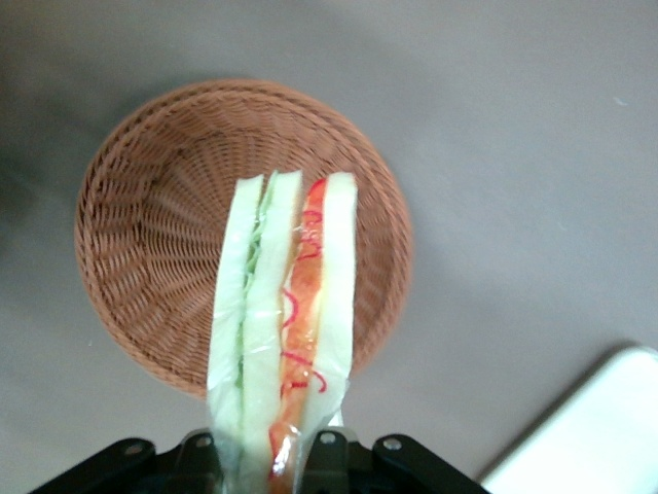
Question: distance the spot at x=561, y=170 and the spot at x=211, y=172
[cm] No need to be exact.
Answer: About 33 cm

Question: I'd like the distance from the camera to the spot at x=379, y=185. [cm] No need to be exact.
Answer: About 32 cm

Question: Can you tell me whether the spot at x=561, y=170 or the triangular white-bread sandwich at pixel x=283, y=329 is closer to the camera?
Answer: The triangular white-bread sandwich at pixel x=283, y=329

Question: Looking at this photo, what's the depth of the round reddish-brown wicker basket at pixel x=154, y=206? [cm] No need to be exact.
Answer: About 37 cm

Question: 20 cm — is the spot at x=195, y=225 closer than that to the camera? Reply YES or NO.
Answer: NO

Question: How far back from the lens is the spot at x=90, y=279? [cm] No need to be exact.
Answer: About 35 cm

